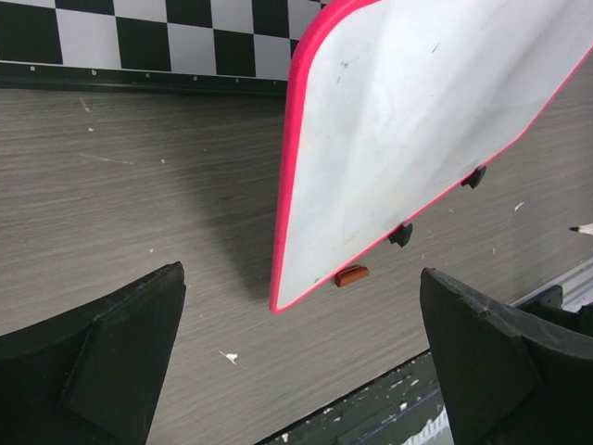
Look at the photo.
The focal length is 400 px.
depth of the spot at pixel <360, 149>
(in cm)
~22.0 cm
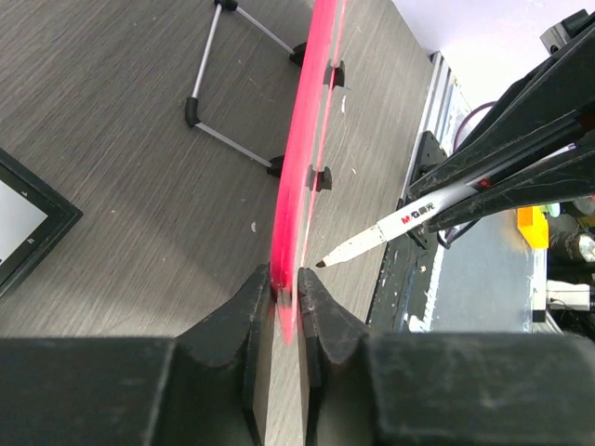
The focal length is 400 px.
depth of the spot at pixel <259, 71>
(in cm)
~42.9 cm
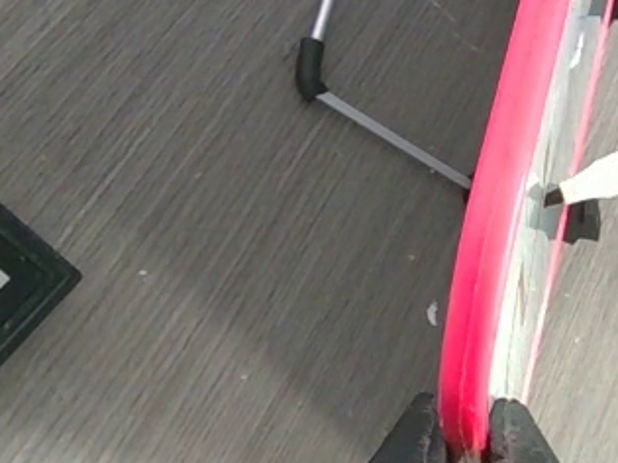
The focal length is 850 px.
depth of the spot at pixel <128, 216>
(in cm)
~32.1 cm
